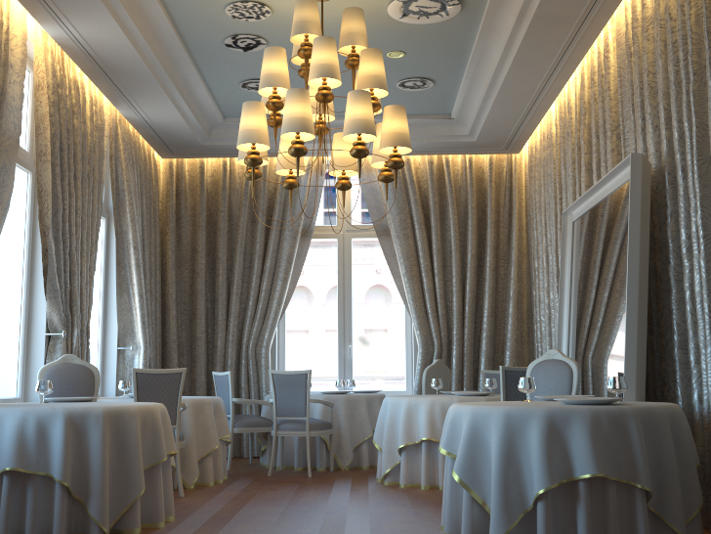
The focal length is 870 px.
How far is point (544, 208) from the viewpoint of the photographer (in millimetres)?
10810

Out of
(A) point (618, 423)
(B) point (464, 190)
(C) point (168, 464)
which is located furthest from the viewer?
(B) point (464, 190)

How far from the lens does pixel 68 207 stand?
8.30 metres

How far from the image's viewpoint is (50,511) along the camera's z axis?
5.55 meters

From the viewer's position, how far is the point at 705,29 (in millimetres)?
5607

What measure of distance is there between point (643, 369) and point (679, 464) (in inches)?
40.1

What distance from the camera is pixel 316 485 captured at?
834 centimetres

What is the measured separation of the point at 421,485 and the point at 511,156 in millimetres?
5561

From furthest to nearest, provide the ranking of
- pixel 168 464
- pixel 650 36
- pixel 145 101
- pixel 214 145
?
pixel 214 145 → pixel 145 101 → pixel 650 36 → pixel 168 464

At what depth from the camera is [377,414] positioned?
1017 centimetres

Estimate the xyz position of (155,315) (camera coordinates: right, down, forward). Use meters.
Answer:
(-2.59, 0.62, 11.19)

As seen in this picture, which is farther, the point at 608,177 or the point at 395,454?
the point at 395,454

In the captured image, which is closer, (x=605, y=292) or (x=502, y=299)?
(x=605, y=292)

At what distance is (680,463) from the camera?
17.4 feet

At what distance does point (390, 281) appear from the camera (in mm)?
18655

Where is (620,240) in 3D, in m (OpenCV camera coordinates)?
(2.07, -0.21, 6.80)

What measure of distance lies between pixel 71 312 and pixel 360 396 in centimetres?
347

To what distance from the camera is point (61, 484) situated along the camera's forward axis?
5.49 meters

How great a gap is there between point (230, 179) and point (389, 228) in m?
2.34

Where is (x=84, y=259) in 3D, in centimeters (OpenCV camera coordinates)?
(-269, -7, 856)

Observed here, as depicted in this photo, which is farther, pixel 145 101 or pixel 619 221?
pixel 145 101

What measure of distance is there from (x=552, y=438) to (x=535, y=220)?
21.5 feet

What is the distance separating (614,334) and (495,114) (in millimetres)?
4111
